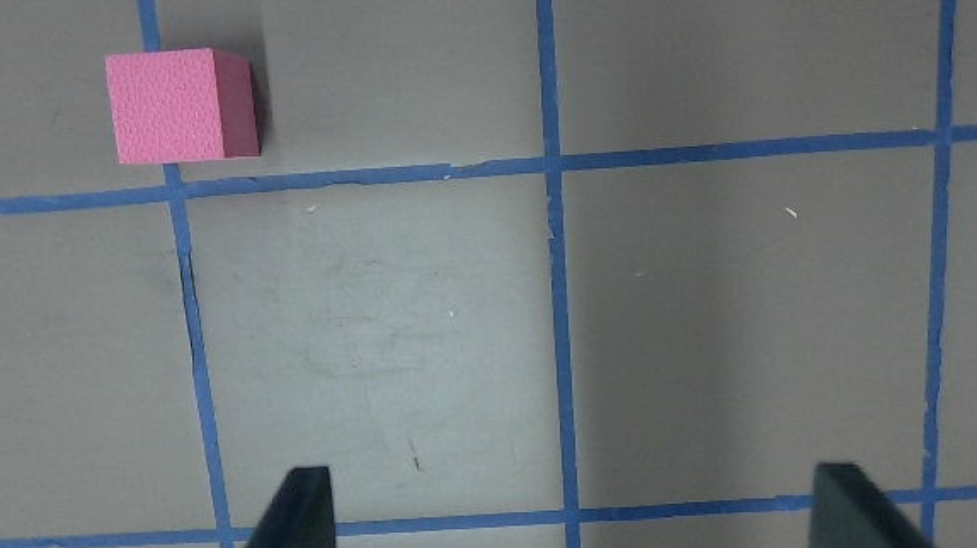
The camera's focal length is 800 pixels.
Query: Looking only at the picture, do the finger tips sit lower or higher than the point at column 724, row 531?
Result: higher
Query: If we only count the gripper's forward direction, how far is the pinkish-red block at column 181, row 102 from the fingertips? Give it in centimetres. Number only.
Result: 29.5
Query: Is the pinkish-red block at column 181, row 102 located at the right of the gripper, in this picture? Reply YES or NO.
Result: NO
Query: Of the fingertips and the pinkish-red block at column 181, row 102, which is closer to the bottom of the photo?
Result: the fingertips
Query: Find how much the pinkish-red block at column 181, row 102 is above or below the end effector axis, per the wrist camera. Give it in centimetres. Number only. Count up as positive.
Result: 7.8
